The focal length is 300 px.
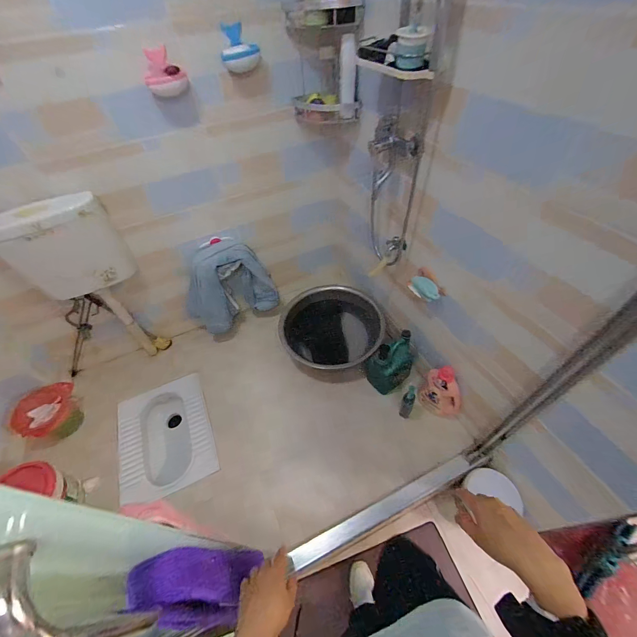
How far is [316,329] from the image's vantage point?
1.69 meters

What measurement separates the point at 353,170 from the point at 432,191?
48.4 cm

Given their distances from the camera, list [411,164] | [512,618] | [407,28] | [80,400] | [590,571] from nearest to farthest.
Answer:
[512,618] → [407,28] → [411,164] → [590,571] → [80,400]

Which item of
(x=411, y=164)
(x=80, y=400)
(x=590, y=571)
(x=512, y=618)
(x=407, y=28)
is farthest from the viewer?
(x=80, y=400)

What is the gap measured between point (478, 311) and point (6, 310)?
1883 millimetres

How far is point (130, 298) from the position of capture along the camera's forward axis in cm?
156.4

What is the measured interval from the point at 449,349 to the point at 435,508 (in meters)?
0.71

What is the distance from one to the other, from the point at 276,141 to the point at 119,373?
1.45m

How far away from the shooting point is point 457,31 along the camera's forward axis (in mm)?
731

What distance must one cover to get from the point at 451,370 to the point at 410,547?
27.97 inches

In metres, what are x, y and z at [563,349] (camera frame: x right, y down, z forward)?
(0.641, 0.081, 0.785)

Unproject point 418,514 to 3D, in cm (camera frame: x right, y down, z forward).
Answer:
(44.6, 87.3, 133.4)

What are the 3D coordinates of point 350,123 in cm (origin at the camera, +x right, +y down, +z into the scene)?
(13.4, -80.6, 124.1)

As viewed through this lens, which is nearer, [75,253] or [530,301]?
[530,301]

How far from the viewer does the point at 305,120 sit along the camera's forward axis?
130.4 centimetres

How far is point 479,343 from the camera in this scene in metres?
1.10

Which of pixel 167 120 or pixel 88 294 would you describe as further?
pixel 88 294

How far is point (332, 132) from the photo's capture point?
1299 millimetres

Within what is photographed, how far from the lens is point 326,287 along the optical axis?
169.9 centimetres

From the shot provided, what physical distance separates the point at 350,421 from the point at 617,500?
3.262 feet

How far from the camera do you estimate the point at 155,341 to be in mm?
1699

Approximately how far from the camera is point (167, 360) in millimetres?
1736

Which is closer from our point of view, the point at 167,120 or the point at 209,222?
the point at 167,120
